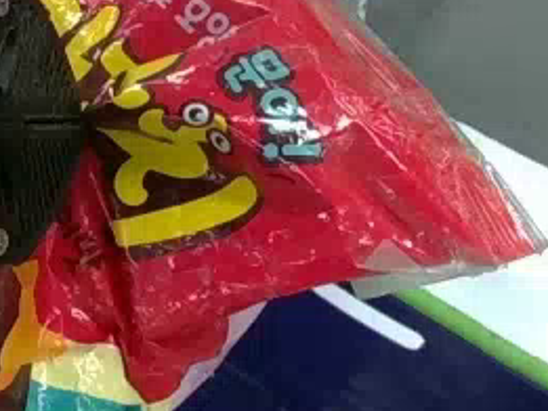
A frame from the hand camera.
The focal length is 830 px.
[request] Need depth of point <481, 91> from the camera.
[reply] 4.3 feet.
[request] Can you tell if point <542, 78> is more than 6.6 feet away from the camera? Answer yes or no.
[reply] No.
[request] What distance separates point <467, 101> from point <477, 28>?
[reply] 0.6 feet.
[request] From where this photo was taken, how far away is point <467, 101>?
[reply] 4.3 feet.
